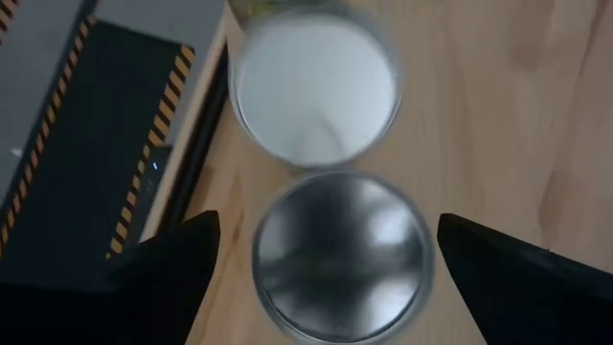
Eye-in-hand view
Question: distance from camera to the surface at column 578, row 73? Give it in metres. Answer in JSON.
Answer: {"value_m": 0.359}

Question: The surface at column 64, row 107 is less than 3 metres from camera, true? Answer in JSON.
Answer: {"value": true}

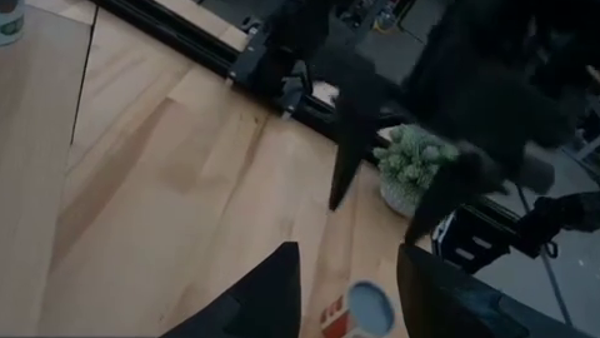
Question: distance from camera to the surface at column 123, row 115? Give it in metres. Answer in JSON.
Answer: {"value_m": 0.526}

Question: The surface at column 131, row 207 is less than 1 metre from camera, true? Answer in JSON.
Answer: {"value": true}

